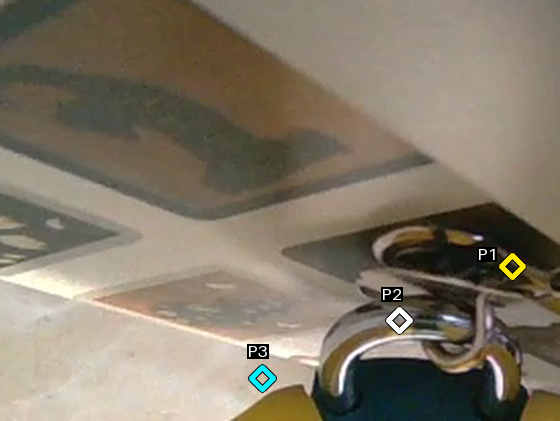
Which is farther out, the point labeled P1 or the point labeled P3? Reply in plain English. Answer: Seen from the camera, of the point labeled P1 and the point labeled P3 the further one is the point labeled P3.
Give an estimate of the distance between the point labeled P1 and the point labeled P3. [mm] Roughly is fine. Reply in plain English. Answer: The point labeled P1 and the point labeled P3 are 103 millimetres apart.
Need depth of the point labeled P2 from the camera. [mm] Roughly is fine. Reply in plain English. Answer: The point labeled P2 appears at a camera distance of 94 millimetres.
